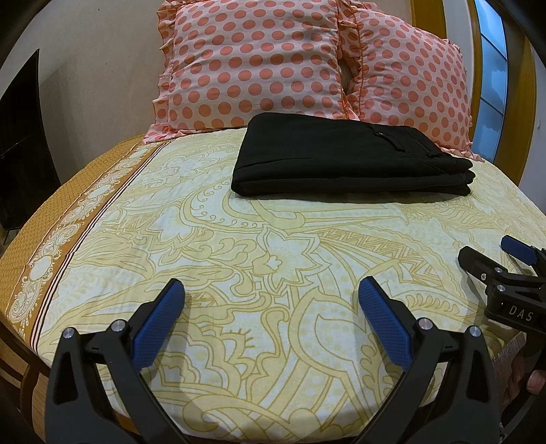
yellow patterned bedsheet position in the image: (273, 260)
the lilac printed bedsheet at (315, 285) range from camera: lilac printed bedsheet not found
